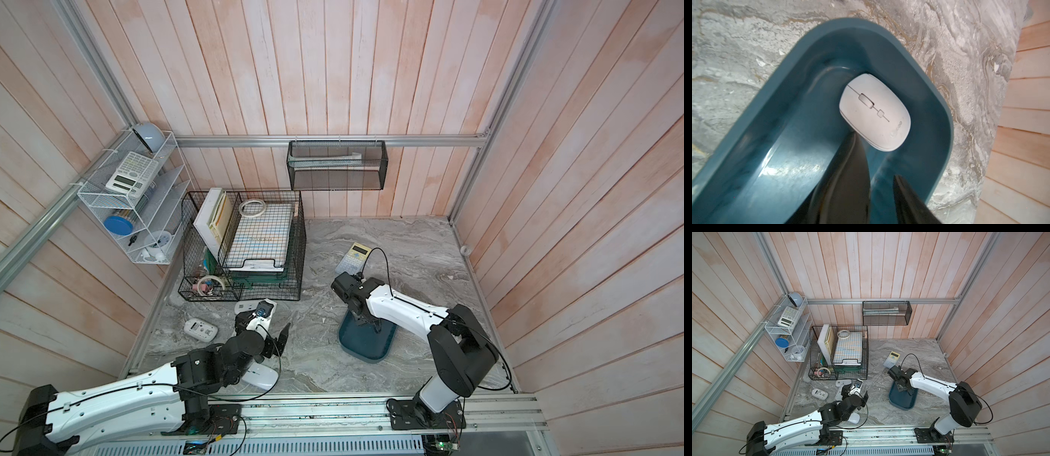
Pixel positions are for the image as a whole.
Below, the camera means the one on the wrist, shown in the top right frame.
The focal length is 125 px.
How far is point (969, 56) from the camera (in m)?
0.229
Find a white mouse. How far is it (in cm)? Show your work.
Location: (874, 112)
Edge pixels: (847, 84), (904, 141)
Apparent size = sqrt((904 - 847)**2 + (141 - 84)**2) = 81 px
Actual size ~ 9.2 cm
Depth = focal length * actual size / apparent size = 125 * 9.2 / 81 = 14.2 cm
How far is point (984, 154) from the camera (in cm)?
29.9
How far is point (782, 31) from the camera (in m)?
0.117
